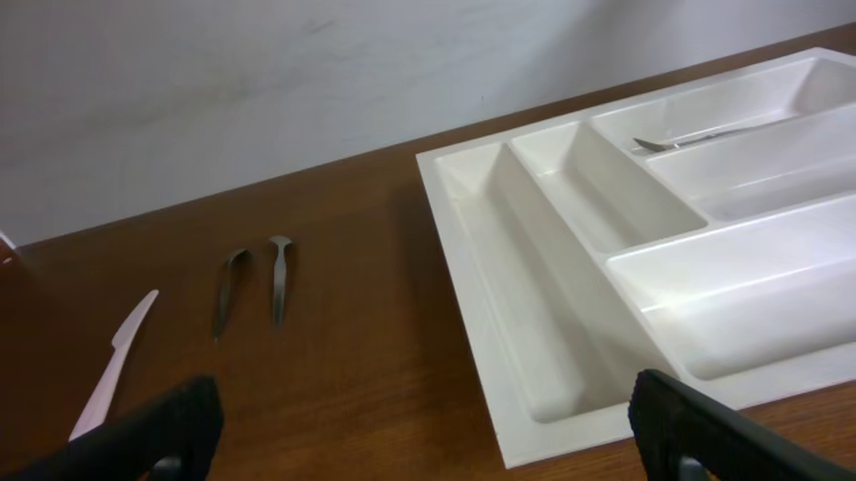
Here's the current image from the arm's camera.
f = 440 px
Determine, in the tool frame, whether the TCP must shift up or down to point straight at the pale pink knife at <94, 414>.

You'd move down.

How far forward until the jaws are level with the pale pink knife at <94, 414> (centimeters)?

16.6 centimeters in the pointing direction.

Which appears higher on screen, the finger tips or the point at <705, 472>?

The finger tips are higher in the photo.

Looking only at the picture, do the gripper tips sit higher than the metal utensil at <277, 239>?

No.

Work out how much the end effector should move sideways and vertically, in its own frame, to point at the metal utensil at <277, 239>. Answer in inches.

You'd move 6.6 inches left and 5.3 inches down.

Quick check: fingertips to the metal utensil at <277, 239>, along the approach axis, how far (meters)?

Roughly 0.357 meters ahead of the tips.

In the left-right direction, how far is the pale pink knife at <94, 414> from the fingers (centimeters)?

Maybe 25.8 centimeters left.

